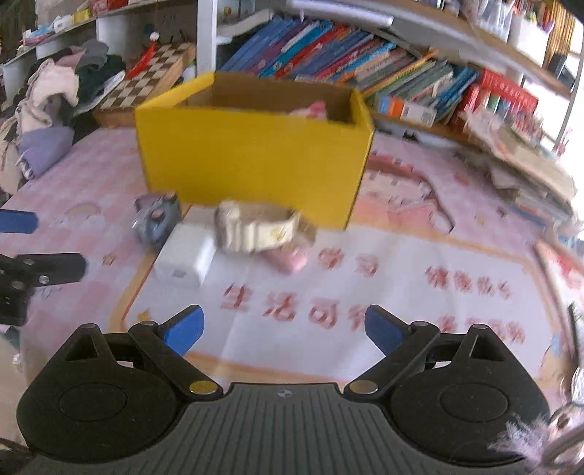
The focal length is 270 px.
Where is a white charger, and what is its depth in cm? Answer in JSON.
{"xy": [183, 262], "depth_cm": 21.1}
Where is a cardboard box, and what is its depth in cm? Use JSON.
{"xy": [218, 137], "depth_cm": 23.8}
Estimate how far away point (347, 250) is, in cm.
27.6
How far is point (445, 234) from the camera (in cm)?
31.7
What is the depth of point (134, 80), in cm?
47.8
